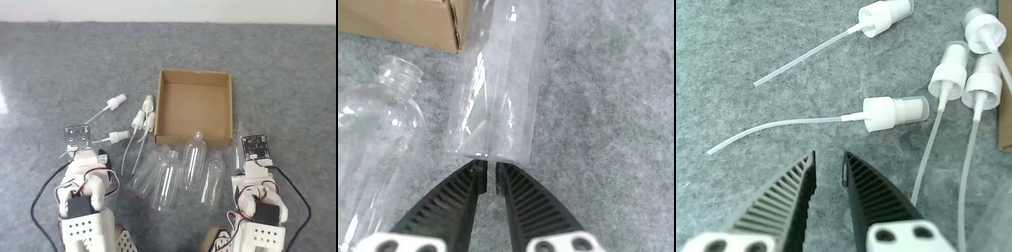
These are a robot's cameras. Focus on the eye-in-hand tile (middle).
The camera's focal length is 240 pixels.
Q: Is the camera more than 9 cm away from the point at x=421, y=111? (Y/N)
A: Y
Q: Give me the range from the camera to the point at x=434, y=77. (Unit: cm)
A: Maybe 14.2 cm.
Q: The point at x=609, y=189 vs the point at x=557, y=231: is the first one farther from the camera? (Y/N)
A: Y
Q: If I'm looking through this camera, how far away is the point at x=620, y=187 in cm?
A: 14.5 cm from the camera.
